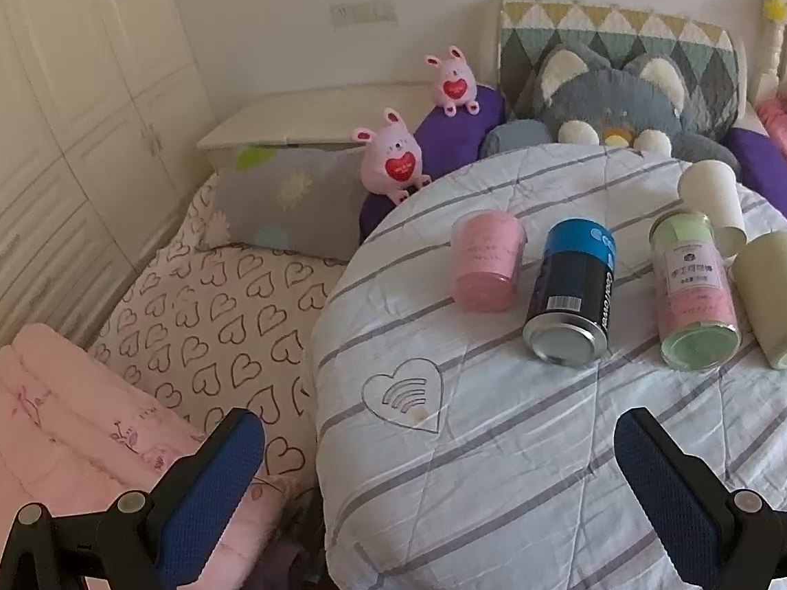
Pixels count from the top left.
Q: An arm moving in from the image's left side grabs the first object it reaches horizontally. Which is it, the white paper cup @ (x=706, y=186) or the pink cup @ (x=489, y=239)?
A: the pink cup
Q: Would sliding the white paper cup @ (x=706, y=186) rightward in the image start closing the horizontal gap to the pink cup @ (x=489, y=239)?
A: no
